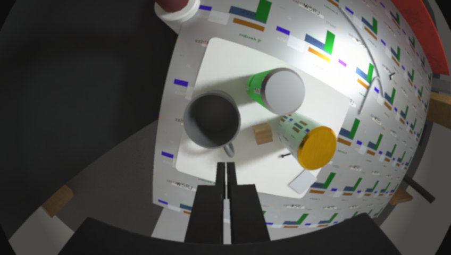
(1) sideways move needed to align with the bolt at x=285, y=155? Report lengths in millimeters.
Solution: That's 131 mm right.
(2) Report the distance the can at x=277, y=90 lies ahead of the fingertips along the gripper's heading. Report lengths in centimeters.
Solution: Around 3.6 cm forward.
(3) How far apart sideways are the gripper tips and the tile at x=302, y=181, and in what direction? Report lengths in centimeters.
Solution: Approximately 19.7 cm right.
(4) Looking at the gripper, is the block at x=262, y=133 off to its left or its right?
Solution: Should be right.
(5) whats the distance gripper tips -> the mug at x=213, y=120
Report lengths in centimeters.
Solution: Something like 17.1 cm.
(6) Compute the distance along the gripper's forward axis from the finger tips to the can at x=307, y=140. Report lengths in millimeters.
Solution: Roughly 62 mm ahead of the tips.
